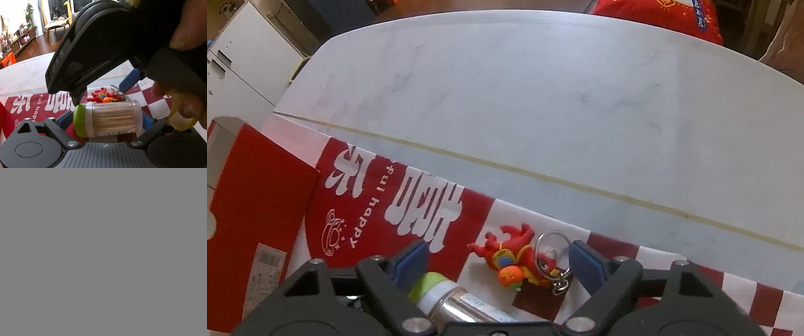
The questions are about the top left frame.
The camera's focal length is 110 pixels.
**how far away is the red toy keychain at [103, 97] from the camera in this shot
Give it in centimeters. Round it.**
17 cm.

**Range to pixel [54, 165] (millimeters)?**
38 mm, roughly.

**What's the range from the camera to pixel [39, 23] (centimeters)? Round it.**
Close to 331 cm.

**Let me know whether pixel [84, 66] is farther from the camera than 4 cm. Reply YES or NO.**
YES

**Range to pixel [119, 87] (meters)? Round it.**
Depth: 0.18 m.

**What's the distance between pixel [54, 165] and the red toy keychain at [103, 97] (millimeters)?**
Approximately 138 mm.

